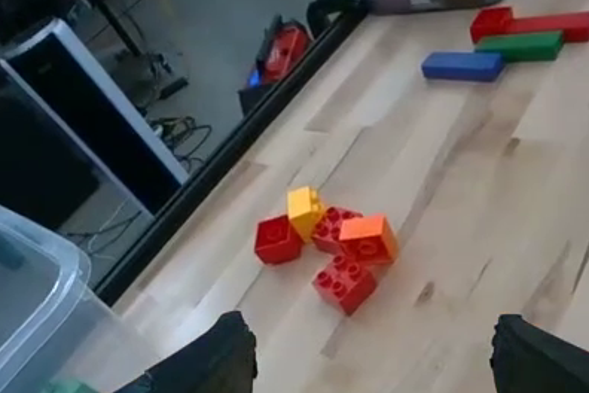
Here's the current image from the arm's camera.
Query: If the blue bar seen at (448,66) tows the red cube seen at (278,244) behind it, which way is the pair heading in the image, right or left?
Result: right
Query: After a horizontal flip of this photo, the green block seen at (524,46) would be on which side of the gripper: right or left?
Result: left
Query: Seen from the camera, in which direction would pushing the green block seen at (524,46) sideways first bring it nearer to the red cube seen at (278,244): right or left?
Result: left
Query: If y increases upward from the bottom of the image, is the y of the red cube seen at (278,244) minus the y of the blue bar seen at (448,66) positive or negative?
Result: negative
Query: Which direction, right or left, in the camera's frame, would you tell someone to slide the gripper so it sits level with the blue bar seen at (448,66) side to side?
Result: right
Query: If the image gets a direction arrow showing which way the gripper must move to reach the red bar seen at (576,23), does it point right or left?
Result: right
